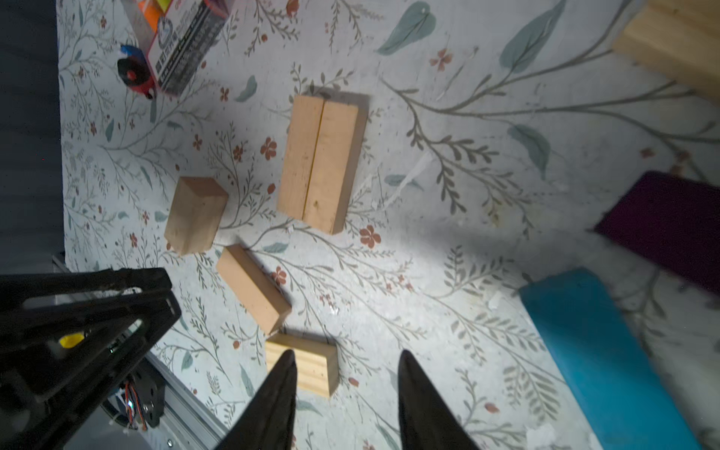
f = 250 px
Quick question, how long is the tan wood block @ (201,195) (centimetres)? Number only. 6.7
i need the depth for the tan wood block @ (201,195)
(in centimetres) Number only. 20.7
